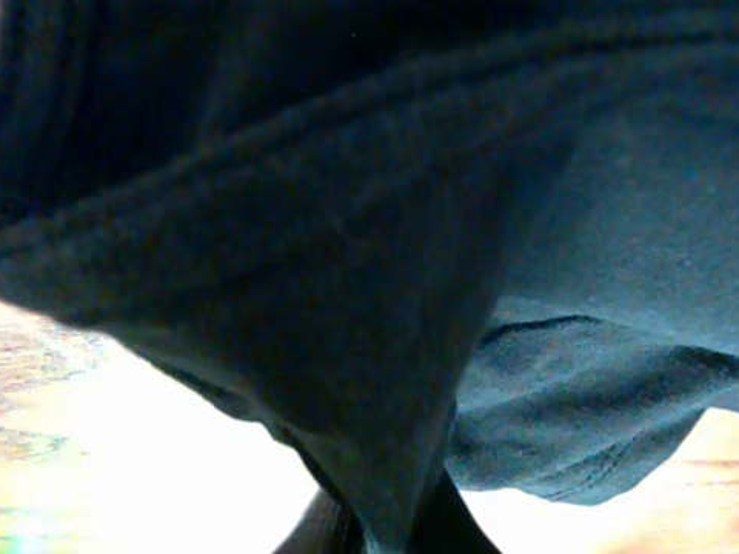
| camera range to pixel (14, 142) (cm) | 5 |
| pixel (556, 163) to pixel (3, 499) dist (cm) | 12 |
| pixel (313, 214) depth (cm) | 6 |
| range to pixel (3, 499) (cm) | 10 |
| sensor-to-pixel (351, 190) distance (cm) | 6 |
